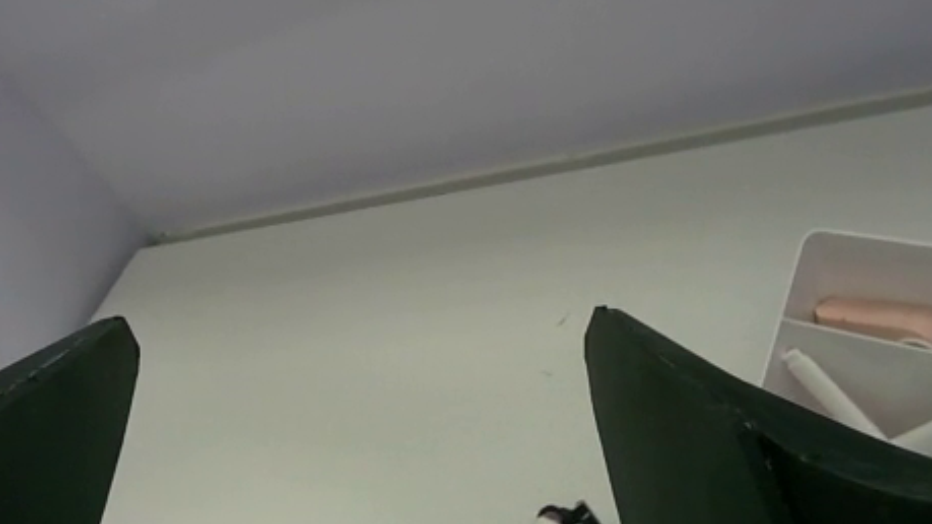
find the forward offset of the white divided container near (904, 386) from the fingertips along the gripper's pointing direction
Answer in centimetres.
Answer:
10.7
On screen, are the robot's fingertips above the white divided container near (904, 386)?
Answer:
yes
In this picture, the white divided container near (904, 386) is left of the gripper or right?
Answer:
right
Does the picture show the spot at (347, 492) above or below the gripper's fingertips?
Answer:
below
